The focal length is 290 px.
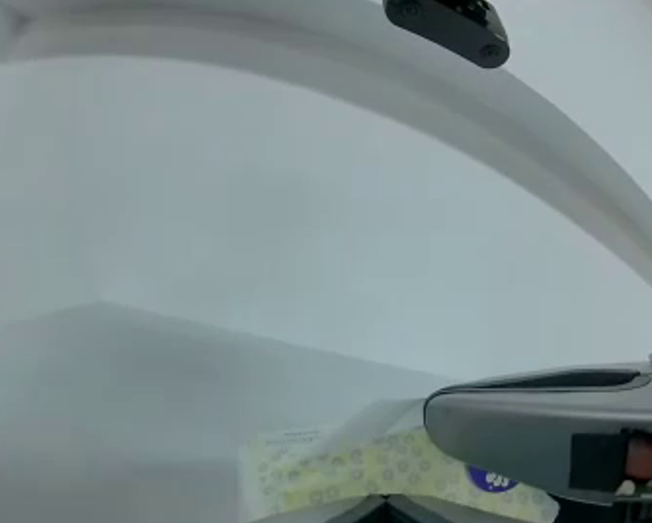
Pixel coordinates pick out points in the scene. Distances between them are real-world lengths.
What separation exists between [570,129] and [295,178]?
767 millimetres

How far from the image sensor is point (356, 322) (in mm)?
752

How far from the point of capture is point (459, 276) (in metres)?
0.79

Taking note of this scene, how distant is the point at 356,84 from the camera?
0.77 meters

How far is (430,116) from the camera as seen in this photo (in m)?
0.79

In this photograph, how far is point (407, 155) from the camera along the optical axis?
2.551 feet

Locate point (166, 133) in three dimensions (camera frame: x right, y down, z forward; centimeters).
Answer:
(-38.6, -32.4, 71.6)

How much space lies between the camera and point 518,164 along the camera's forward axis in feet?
2.68

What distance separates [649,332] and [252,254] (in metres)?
1.80

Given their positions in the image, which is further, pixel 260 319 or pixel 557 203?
pixel 557 203

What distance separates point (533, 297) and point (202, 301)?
0.98 meters

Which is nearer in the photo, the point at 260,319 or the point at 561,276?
the point at 260,319

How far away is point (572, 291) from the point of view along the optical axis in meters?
0.85

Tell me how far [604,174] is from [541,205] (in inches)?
10.36

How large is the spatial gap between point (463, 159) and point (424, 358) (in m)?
0.58

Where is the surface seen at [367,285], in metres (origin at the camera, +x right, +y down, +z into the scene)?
(0.107, 0.060, 0.759)

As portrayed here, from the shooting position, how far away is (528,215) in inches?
32.27

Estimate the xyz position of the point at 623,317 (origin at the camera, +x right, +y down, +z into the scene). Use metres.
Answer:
(1.290, 0.148, 0.892)

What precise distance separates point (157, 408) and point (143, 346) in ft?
0.52

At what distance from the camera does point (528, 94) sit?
2.167ft
